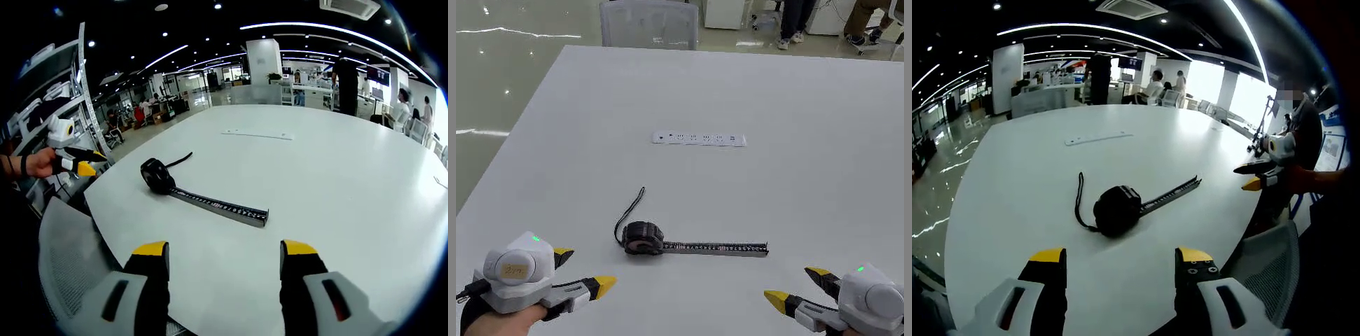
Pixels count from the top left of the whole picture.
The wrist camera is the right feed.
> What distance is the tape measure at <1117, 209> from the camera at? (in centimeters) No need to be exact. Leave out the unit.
23
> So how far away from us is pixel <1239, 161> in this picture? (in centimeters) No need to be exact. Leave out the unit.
59
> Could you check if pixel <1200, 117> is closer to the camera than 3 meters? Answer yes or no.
Yes
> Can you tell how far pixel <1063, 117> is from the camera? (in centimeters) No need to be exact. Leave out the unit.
74
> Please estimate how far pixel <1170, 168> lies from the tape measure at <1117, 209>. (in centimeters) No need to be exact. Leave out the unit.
29
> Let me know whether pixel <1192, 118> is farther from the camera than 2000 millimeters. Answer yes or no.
No
